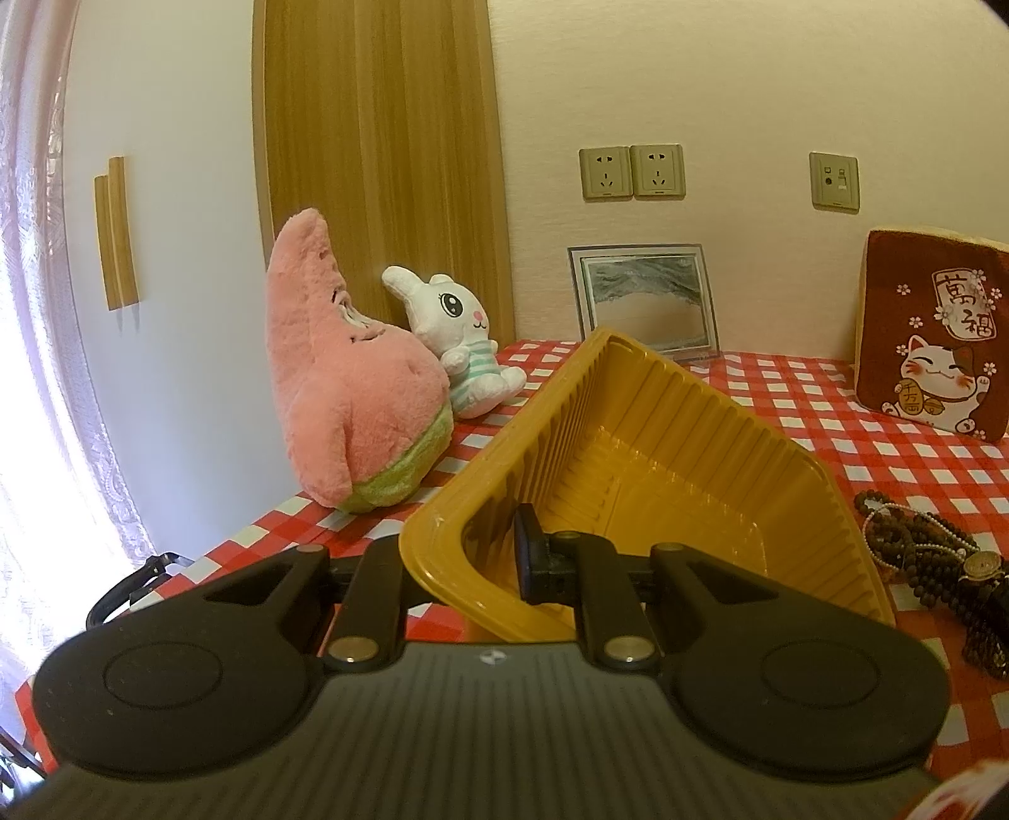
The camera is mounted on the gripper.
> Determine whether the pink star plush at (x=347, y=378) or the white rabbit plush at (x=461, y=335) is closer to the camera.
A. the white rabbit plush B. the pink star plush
B
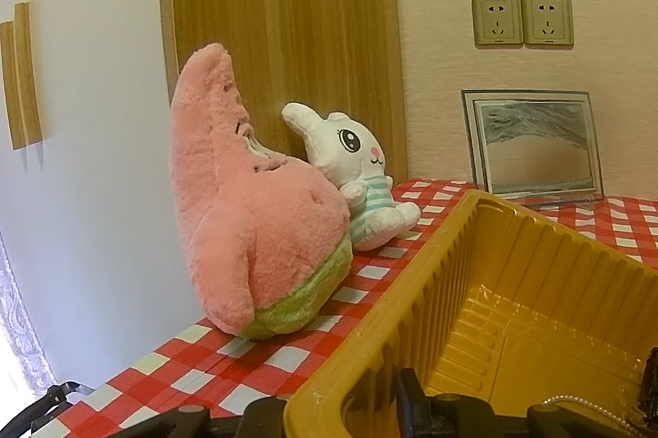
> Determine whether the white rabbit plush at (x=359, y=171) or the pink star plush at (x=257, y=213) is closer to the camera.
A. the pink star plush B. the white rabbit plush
A
